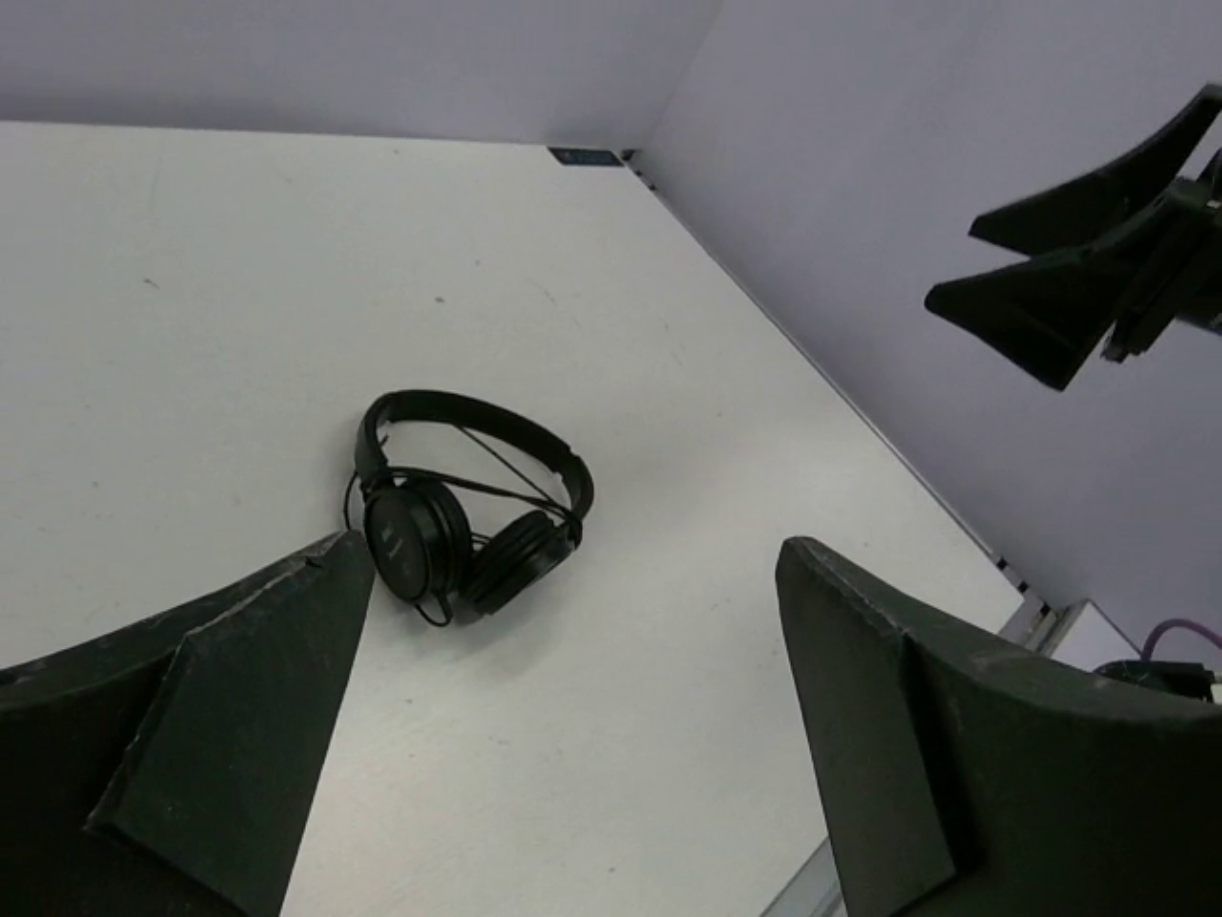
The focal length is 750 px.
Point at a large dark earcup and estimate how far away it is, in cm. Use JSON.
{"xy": [531, 545], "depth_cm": 42.5}
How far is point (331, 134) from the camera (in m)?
0.691
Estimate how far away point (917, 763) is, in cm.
8.4
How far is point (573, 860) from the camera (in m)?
0.388
